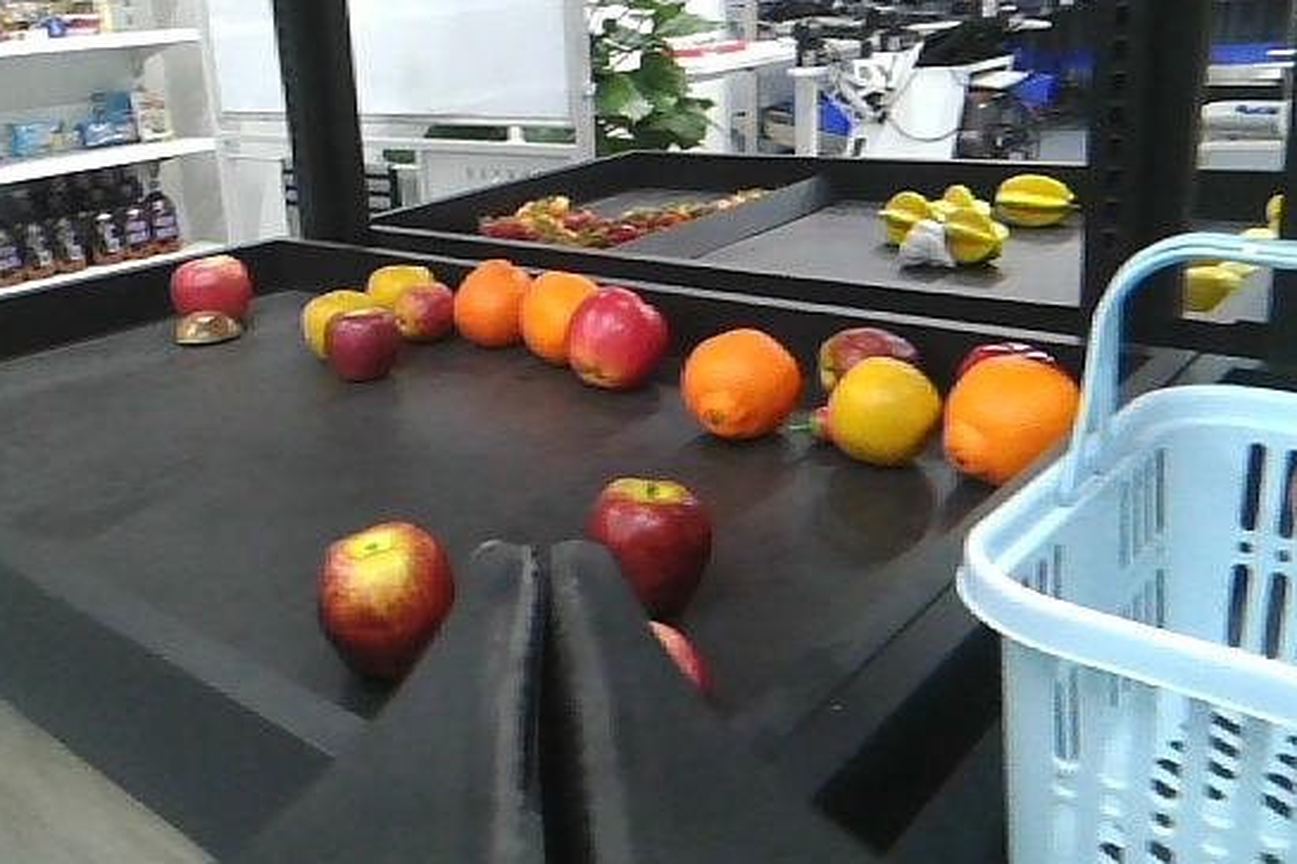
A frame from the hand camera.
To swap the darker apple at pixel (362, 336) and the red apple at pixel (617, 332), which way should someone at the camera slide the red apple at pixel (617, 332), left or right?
Left

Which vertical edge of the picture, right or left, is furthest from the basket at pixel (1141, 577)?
Left

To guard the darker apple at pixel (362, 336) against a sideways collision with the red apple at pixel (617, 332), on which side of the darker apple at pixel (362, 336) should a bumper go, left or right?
Right

